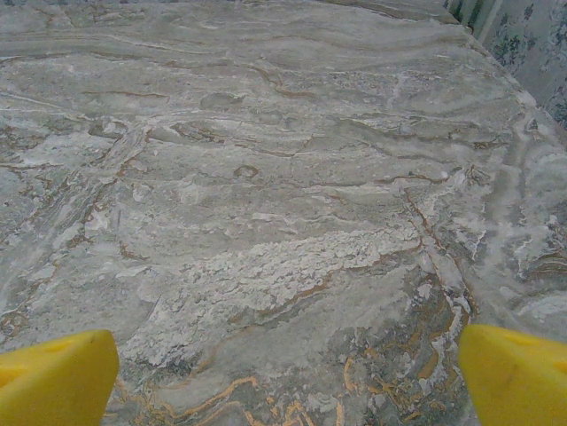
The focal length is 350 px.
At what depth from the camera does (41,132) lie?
232 mm

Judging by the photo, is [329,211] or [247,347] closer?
[247,347]

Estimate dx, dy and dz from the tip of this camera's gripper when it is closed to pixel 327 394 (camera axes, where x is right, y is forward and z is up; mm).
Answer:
(16, 44, -37)

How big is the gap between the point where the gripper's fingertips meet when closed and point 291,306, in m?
0.068

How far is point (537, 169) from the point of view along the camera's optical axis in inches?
8.79

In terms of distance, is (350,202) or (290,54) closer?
(350,202)

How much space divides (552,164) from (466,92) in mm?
88

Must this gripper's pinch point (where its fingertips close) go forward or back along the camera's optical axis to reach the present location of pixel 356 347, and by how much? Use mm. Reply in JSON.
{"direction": "forward", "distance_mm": 56}

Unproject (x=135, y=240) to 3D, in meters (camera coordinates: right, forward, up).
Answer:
(-0.078, 0.181, -0.014)

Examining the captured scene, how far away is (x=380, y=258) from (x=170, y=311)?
0.346 feet

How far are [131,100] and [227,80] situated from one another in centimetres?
7.5

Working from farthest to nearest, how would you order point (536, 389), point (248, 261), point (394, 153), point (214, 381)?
point (394, 153)
point (248, 261)
point (214, 381)
point (536, 389)

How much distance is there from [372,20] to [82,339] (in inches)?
15.06

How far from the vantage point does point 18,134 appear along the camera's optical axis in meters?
0.230

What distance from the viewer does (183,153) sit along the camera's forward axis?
8.75 inches

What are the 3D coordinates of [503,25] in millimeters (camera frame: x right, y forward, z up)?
(246, 385, 211)

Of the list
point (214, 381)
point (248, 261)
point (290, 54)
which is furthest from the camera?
point (290, 54)

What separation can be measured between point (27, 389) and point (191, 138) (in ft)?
0.616

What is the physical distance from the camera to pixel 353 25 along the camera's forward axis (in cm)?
34.8

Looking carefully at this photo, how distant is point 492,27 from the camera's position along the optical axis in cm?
40.0

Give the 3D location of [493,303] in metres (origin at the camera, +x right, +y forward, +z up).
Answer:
(0.100, 0.164, -0.043)

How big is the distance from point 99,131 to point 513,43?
420 mm

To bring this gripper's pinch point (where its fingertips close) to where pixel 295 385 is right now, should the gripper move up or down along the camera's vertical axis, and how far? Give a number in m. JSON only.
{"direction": "down", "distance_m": 0.034}

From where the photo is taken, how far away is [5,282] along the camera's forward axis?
6.44 inches

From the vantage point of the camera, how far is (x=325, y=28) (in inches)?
13.41

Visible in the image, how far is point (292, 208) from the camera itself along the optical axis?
19.7 centimetres

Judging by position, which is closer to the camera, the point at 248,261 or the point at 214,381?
the point at 214,381
